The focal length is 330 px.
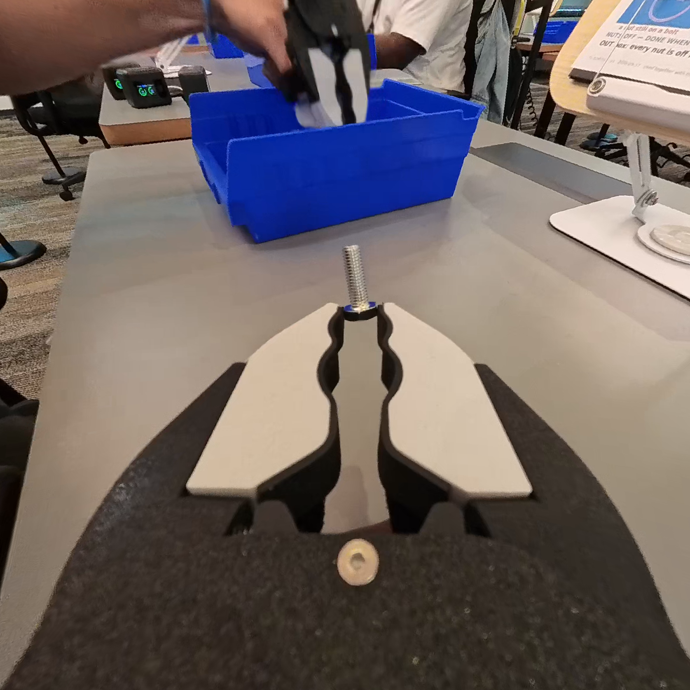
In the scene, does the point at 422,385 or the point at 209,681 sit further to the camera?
the point at 422,385

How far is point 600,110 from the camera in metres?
0.27

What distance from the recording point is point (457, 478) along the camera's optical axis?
6.5 centimetres

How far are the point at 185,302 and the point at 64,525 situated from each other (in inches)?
6.66

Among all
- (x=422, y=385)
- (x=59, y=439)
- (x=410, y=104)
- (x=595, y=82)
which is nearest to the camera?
(x=422, y=385)

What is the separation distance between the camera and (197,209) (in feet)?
1.36

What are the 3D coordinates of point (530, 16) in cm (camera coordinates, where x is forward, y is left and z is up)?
(102.0, -61.3, 108.5)

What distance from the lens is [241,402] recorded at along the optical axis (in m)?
0.08

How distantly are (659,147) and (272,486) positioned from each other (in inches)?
130.65

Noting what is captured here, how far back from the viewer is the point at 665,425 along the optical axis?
195 mm

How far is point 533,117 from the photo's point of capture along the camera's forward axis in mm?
2867

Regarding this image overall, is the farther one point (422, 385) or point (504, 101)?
point (504, 101)

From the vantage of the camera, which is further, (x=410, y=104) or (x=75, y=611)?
(x=410, y=104)

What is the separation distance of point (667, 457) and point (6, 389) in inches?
35.23

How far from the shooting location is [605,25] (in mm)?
270

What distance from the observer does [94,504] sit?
0.18 meters

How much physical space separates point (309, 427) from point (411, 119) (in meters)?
0.35

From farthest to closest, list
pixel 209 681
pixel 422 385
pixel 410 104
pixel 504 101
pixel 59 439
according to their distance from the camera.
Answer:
pixel 504 101, pixel 410 104, pixel 59 439, pixel 422 385, pixel 209 681

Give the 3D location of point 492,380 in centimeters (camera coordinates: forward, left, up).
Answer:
(8.7, -4.0, -0.9)

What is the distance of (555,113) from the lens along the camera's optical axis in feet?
9.56

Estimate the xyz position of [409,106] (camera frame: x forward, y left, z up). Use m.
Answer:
(0.453, -0.092, 0.339)

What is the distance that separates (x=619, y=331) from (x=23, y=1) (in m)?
0.58

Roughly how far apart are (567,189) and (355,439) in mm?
476
